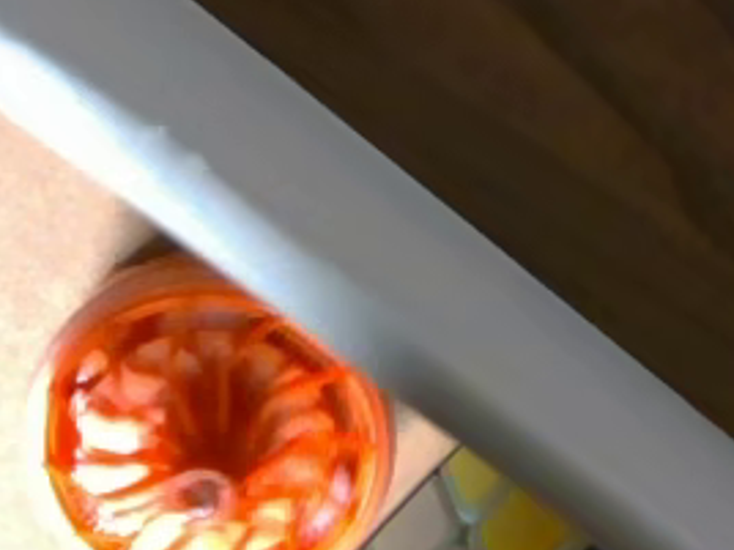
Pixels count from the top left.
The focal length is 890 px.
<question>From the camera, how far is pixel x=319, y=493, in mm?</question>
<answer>122 millimeters</answer>
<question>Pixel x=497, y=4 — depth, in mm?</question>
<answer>133 millimeters</answer>
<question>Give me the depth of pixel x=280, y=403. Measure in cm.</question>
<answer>11.9 centimeters</answer>
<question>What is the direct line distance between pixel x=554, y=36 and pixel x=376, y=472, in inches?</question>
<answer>2.6 inches</answer>
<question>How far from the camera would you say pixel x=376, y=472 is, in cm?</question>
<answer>12.4 centimeters</answer>
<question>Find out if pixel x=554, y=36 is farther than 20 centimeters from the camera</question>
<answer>no</answer>
